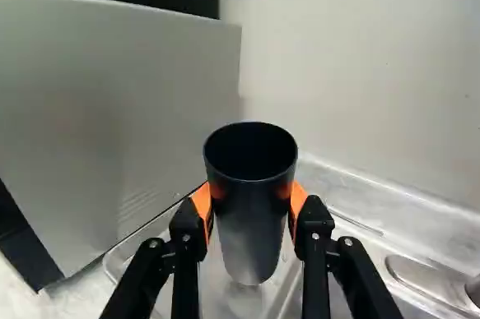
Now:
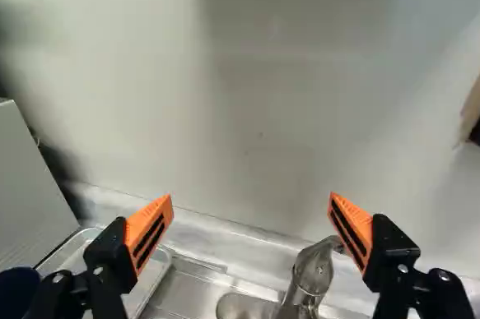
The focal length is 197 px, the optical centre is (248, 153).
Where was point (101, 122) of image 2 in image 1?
[291, 61]
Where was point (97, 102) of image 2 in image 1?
[297, 40]
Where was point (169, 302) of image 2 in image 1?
hidden
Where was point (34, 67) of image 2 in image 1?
[244, 8]
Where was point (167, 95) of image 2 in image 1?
[389, 27]
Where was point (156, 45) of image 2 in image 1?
out of view
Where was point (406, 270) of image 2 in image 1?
on the gripper
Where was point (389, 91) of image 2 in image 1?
out of view
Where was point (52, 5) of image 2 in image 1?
out of view
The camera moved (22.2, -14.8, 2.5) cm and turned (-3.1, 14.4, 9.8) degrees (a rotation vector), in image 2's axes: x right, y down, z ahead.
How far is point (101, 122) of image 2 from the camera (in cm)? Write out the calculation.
Match in image 1: (291, 61)
Lens distortion: small
Corrected for the turn = (291, 61) rotated by (3.1, -14.4, -9.8) degrees = (224, 47)
Parallax in x = 224 - 101 = 123 px
Pixels from centre = 224 - 248 = -24 px
Depth = (focal length · move right - pixels from centre · move ahead) / parallax = (197 · 22.2 - (-24) · 2.5) / 123 = (4373.4 - (-60)) / 123 = 4433.4 / 123 = 36.0 cm
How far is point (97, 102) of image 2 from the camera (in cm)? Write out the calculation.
Match in image 1: (297, 40)
Lens distortion: small
Corrected for the turn = (297, 40) rotated by (3.1, -14.4, -9.8) degrees = (227, 25)
Parallax in x = 227 - 97 = 130 px
Pixels from centre = 227 - 248 = -21 px
Depth = (focal length · move right - pixels from centre · move ahead) / parallax = (197 · 22.2 - (-21) · 2.5) / 130 = (4373.4 - (-52.5)) / 130 = 4425.9 / 130 = 34.0 cm
